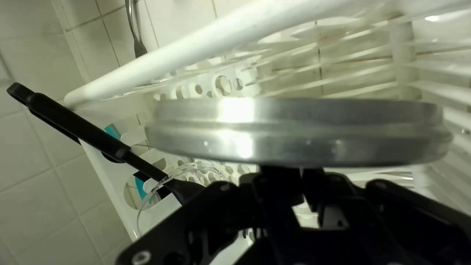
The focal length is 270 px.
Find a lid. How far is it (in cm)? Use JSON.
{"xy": [294, 135], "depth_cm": 9.3}
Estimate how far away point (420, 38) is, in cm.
19.2
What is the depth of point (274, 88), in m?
0.283
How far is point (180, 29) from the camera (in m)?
0.340
